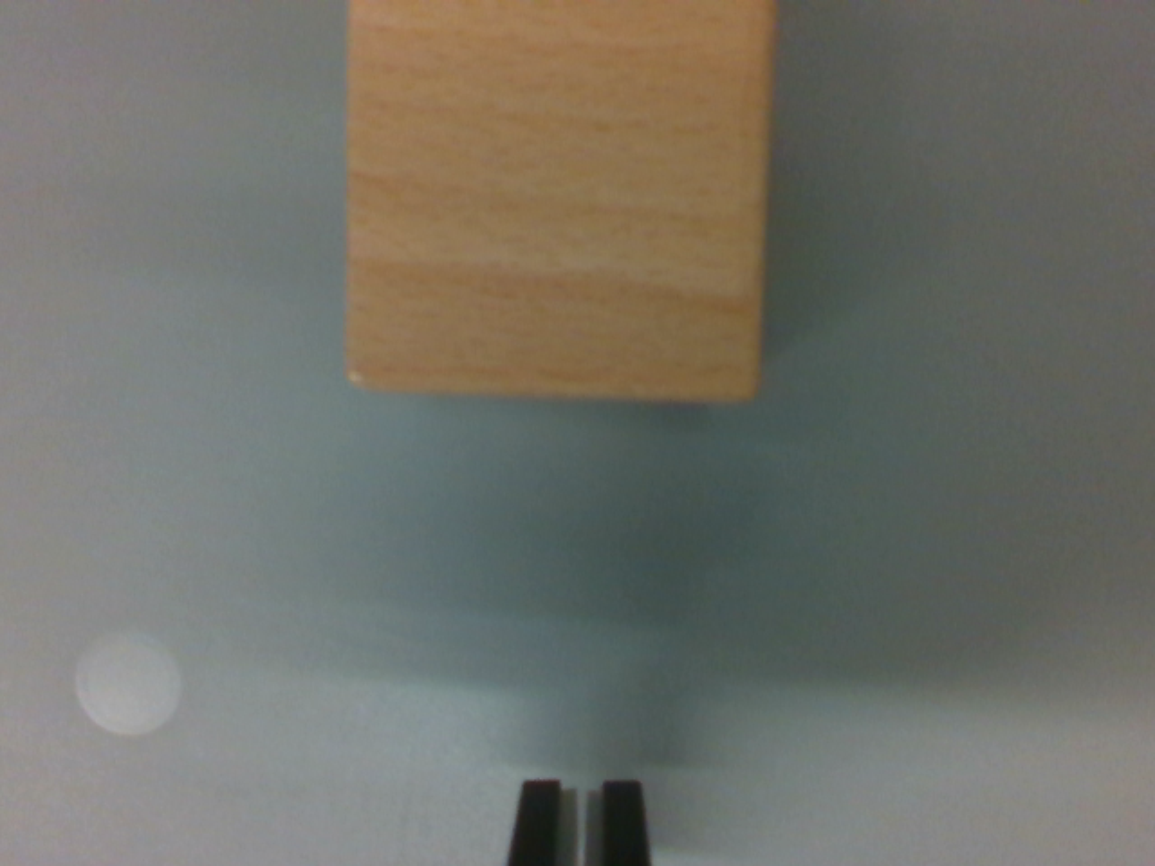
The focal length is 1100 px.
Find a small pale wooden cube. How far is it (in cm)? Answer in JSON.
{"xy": [560, 154], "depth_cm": 11.6}
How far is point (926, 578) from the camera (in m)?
0.16
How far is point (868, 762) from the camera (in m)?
0.16
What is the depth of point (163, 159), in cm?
15.8
